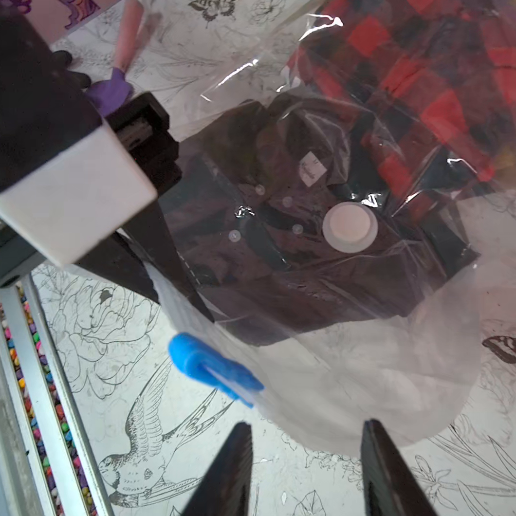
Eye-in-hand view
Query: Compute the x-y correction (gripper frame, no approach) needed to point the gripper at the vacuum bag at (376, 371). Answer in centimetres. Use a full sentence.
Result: Aligning the claw with the vacuum bag at (376, 371) in the gripper's own frame takes 6.6 cm to the right and 14.7 cm down.
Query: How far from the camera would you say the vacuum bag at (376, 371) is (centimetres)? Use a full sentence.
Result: The distance from the camera to the vacuum bag at (376, 371) comes out to 31.7 cm.
